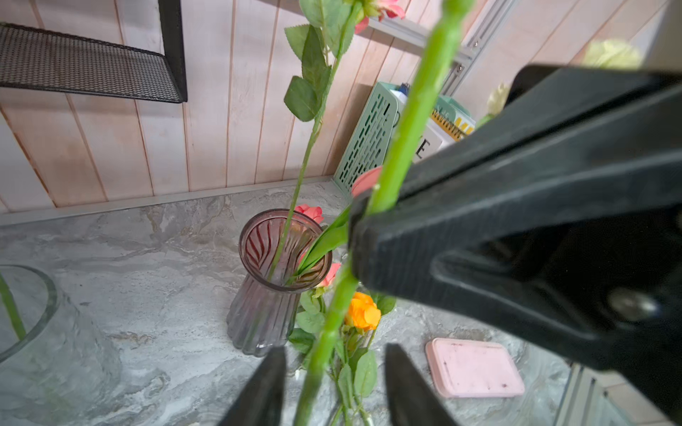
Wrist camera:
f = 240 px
The distance from the camera to the spot at 357,312 is forty-two centimetres.
The distance from the camera to the spot at 269,129 is fifty-three centimetres.
The distance from the camera to the spot at 340,158 is seventy-two centimetres.
The distance from the camera to the spot at 77,203 is forty-two centimetres.
The distance from the camera to the spot at 201,163 is fifty centimetres.
